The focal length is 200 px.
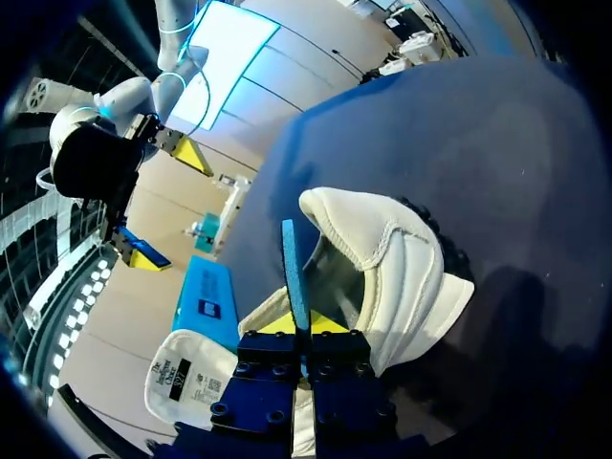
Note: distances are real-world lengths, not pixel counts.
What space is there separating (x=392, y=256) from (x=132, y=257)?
0.639ft

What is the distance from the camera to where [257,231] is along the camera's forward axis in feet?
1.768

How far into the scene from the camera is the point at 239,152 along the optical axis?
73.41 inches

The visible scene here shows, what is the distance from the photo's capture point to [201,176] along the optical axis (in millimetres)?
1889

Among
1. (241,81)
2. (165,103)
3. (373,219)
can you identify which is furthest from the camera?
(241,81)

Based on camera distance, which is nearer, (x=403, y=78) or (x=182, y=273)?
(x=403, y=78)

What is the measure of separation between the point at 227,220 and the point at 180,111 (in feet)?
3.676

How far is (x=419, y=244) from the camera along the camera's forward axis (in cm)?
8.6

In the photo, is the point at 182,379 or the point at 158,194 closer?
the point at 182,379

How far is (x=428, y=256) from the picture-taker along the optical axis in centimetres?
8.6

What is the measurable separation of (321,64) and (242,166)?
1.436 m

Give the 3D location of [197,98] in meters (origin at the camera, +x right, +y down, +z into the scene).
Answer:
(-0.905, -1.151, 1.251)

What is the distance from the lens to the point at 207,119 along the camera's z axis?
1.332m

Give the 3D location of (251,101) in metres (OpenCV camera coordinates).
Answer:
(-0.520, -1.290, 1.626)

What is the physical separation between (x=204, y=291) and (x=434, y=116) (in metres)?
0.581

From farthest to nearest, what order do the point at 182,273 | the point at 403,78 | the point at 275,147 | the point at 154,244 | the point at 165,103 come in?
the point at 182,273
the point at 154,244
the point at 275,147
the point at 165,103
the point at 403,78

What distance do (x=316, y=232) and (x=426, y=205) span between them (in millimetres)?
172

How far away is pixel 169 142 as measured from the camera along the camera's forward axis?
127 millimetres

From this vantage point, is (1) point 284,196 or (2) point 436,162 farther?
(1) point 284,196

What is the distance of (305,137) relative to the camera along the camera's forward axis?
533 mm

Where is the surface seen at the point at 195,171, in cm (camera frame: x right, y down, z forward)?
(-114.3, -65.5, 184.0)

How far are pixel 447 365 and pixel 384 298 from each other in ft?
0.316

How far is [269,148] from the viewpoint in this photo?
6.381 feet
